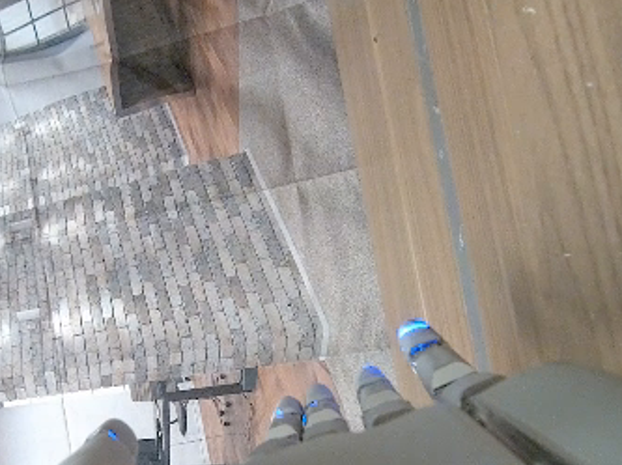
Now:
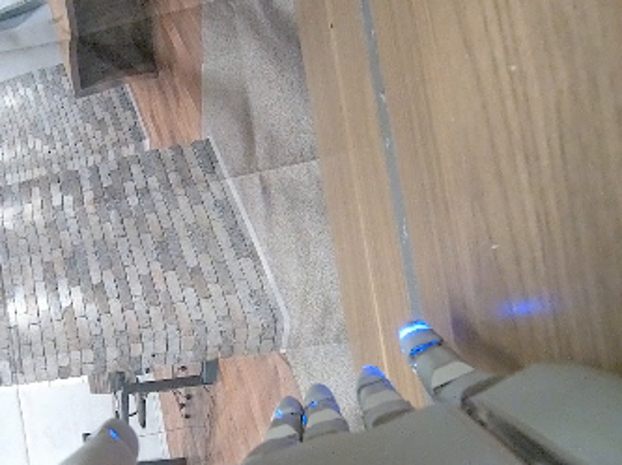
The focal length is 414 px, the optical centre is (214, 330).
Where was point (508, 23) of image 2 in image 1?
[584, 42]
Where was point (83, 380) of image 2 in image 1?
[125, 388]
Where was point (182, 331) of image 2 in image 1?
[221, 340]
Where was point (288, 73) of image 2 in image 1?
[324, 86]
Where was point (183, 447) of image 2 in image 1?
[224, 454]
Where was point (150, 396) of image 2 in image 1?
[190, 404]
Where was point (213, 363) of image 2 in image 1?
[253, 371]
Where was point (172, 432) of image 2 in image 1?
[212, 439]
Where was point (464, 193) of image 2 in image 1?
[532, 203]
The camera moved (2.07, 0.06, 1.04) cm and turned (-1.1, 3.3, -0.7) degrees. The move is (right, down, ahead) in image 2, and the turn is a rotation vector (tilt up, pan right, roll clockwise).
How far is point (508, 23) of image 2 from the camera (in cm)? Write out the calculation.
In image 1: (584, 42)
Lens distortion: small, but non-square pixels can throw off triangulation
Estimated depth: about 12.2 cm
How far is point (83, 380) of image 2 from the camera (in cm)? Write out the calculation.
In image 1: (125, 388)
Lens distortion: small
With the camera's turn undone = (125, 388) rotated by (1.1, -3.3, 0.7) degrees = (99, 379)
Disparity in x = 99 - 83 = 16 px
Pixels from centre = 99 - 214 = -115 px
Depth = (focal length * move right - pixels from centre * move ahead) / disparity = (414 * 2.07 - (-115) * 1.04) / 16 = (856.98 - (-119.6)) / 16 = 976.58 / 16 = 61.0 cm
